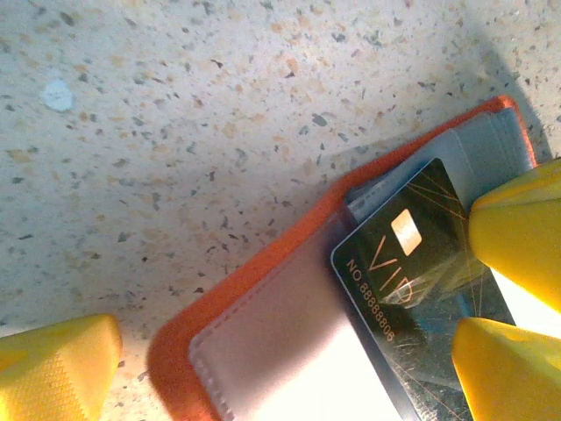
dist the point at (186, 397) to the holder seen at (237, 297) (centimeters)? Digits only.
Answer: 3.3
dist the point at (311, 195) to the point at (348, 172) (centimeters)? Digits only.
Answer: 1.4
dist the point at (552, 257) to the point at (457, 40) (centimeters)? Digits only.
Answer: 7.7
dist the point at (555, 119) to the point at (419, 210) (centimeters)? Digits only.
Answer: 7.3
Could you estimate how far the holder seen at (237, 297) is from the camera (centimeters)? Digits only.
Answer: 10.0
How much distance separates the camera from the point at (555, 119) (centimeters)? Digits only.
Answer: 12.8
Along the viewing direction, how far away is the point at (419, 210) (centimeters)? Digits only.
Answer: 10.6
